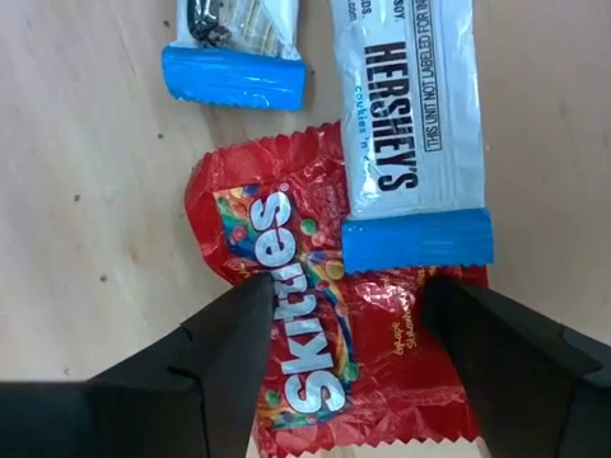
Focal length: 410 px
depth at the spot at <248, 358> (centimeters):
8
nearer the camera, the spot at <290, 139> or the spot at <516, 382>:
spot at <516, 382>
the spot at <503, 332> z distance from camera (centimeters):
7
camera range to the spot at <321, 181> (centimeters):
10
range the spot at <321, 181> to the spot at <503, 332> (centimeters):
5
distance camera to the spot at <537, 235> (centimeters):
11
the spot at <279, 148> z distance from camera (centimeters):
10
